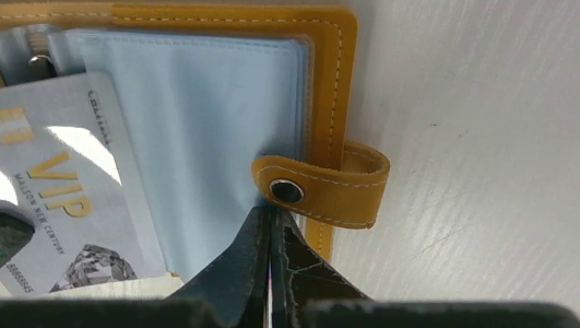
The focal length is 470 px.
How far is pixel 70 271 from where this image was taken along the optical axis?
158 millimetres

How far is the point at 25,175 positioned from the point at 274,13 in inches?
3.20

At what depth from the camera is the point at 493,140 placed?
139 millimetres

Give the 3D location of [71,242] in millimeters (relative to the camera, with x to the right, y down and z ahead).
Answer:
(-70, 25, 149)

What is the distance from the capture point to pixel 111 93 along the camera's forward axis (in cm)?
12.0

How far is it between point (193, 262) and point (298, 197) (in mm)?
56

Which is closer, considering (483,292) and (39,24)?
(39,24)

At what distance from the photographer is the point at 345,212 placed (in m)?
0.133

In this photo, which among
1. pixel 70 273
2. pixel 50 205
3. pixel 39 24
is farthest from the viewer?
pixel 70 273

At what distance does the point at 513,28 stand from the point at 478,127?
0.030 metres

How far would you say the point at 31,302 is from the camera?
0.034m

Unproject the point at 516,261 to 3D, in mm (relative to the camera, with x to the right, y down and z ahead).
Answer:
(83, 36, 175)

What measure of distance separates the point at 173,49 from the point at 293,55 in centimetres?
2.9

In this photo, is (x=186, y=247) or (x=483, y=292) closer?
(x=186, y=247)

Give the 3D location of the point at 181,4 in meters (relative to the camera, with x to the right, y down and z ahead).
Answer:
(-0.026, -0.038, 0.110)

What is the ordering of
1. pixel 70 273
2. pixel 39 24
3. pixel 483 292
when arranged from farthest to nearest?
pixel 483 292 → pixel 70 273 → pixel 39 24

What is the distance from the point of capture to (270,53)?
113 mm

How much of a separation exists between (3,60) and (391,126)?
10.3cm

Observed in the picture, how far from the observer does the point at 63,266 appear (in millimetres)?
155

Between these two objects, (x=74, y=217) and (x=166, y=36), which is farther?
(x=74, y=217)

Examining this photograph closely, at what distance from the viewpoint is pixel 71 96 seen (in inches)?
4.63

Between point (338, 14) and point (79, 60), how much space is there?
0.211ft

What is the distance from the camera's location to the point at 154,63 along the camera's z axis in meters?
0.116
